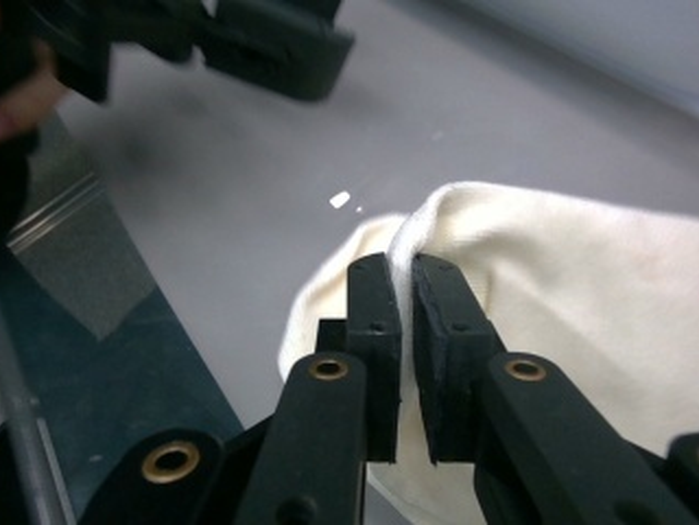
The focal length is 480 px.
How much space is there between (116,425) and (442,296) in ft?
0.406

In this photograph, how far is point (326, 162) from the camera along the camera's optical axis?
187mm

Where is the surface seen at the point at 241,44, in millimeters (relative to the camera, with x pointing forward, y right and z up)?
(134, -31, 62)

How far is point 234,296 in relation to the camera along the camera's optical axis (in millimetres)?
166

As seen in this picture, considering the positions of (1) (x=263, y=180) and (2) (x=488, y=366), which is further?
(1) (x=263, y=180)

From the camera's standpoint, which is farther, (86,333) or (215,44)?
(86,333)

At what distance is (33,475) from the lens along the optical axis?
150 mm

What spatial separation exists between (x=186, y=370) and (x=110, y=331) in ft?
0.122

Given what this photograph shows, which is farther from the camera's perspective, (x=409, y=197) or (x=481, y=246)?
(x=409, y=197)

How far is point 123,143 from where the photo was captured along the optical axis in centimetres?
22.3

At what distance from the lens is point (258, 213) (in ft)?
0.599

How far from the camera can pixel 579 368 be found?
9.5 cm

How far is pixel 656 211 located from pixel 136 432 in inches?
6.95

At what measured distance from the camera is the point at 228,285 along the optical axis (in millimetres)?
169

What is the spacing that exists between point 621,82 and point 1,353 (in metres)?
0.249

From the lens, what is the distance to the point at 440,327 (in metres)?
0.074

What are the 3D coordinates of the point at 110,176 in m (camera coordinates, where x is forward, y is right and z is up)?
(0.213, -0.107, 0.039)
